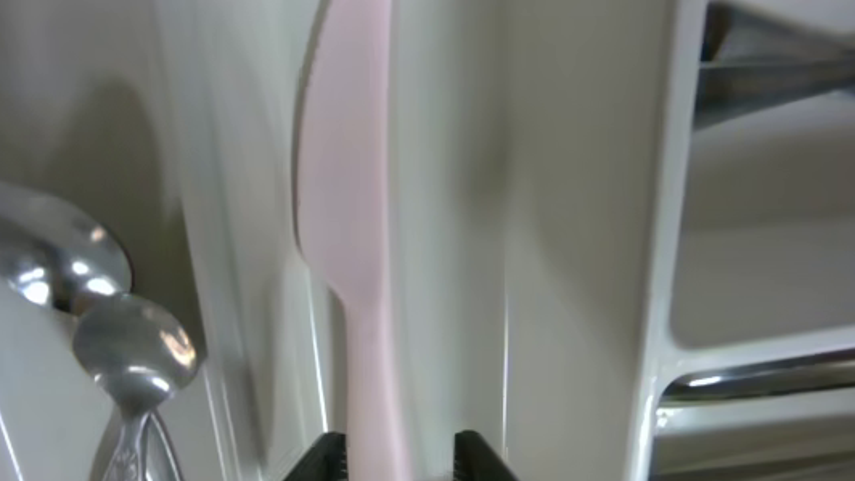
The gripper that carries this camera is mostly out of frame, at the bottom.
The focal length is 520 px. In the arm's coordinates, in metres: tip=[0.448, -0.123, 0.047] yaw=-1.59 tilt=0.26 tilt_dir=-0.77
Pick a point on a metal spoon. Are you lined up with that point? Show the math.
Metal spoon: at (130, 343)
Going straight down, the gripper lands at: (370, 352)
Gap right in the picture ≈ -0.057 m
Gap up in the picture ≈ 0.010 m
Picture right, in the arm's axes = (cos(yaw), sin(yaw)) = (cos(-1.59), sin(-1.59)) = (-0.019, -1.000)
Picture up, in the arm's axes = (-sin(yaw), cos(yaw)) = (1.000, -0.019)
Move = gap right * picture right + gap up * picture up = -0.057 * (-0.019, -1.000) + 0.010 * (1.000, -0.019) = (0.011, 0.057) m
Goal = tip + move = (0.448, -0.123) + (0.011, 0.057) = (0.459, -0.066) m
Distance to move = sqrt(0.011^2 + 0.057^2) = 0.058 m
Lined up (within 0.02 m)? 0.058 >= 0.02, so no
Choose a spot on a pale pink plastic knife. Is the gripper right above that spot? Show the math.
Pale pink plastic knife: at (344, 123)
Going straight down, the gripper lands at: (370, 352)
Gap right in the picture ≈ -0.005 m
Gap up in the picture ≈ 0.060 m
Picture right, in the arm's axes = (cos(yaw), sin(yaw)) = (cos(-1.59), sin(-1.59)) = (-0.019, -1.000)
Picture up, in the arm's axes = (-sin(yaw), cos(yaw)) = (1.000, -0.019)
Move = gap right * picture right + gap up * picture up = -0.005 * (-0.019, -1.000) + 0.060 * (1.000, -0.019) = (0.060, 0.004) m
Goal = tip + move = (0.448, -0.123) + (0.060, 0.004) = (0.508, -0.119) m
Distance to move = sqrt(0.060^2 + 0.004^2) = 0.060 m
Lined up (within 0.02 m)? 0.060 >= 0.02, so no
